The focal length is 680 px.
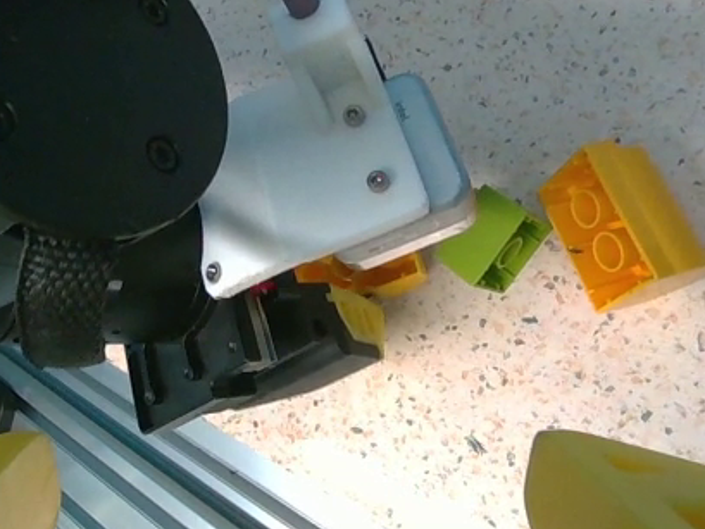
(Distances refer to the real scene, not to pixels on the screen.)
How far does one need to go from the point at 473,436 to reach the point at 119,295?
0.494 feet

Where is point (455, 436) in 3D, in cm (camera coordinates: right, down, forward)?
(3.9, 6.5, 26.8)

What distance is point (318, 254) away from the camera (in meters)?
0.168

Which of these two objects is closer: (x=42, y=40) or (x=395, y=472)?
(x=42, y=40)

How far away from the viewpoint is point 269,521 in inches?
12.11

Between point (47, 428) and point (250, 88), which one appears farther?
point (47, 428)

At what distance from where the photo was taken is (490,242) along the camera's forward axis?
0.237m

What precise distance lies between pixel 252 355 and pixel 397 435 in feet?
0.355

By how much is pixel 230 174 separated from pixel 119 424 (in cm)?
24.2

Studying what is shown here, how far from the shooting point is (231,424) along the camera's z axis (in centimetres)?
32.4

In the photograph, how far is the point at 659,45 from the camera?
247 millimetres

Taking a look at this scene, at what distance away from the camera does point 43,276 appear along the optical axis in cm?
10.0

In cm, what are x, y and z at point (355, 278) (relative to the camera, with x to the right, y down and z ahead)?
(0.1, 0.5, 27.0)

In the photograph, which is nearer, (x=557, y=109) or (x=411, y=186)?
(x=411, y=186)

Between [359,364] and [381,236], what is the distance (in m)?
0.082

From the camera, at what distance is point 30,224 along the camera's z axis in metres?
0.087

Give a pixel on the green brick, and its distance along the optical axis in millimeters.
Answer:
(497, 238), 236 millimeters

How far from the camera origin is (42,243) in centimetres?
9.4
